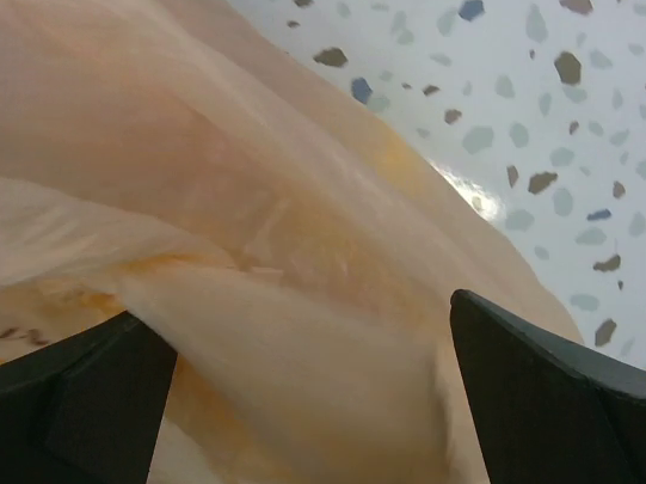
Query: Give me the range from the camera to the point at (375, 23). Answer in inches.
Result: 10.9 in from the camera.
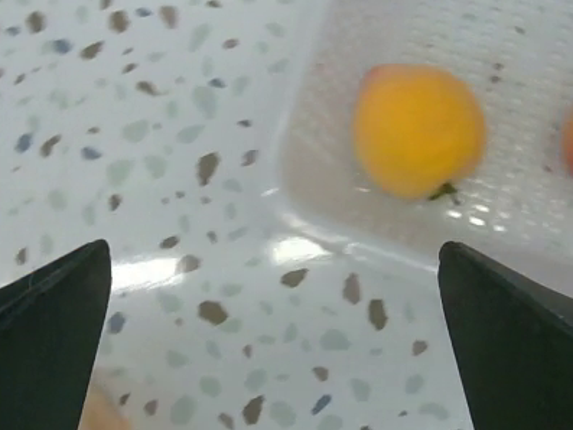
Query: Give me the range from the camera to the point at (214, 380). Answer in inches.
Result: 15.4 in from the camera.
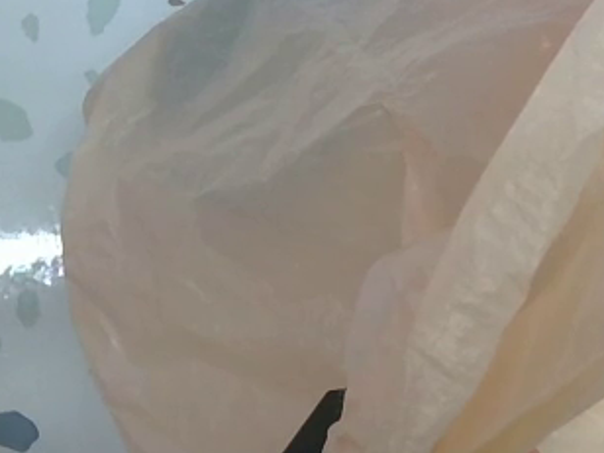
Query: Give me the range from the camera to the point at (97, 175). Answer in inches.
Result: 9.7 in from the camera.
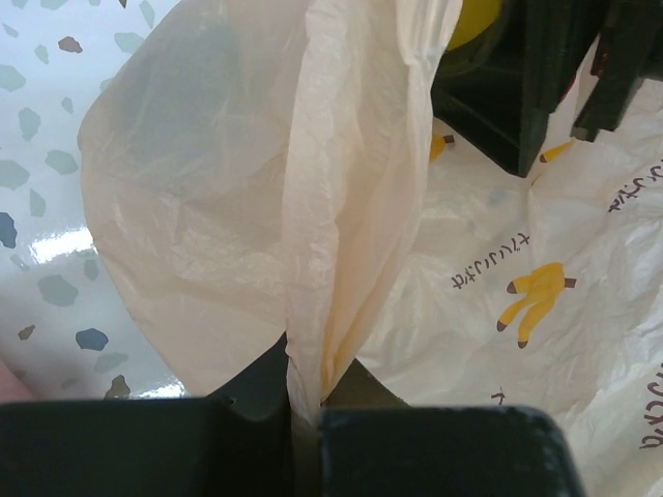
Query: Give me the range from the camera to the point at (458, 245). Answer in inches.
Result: 11.1 in from the camera.
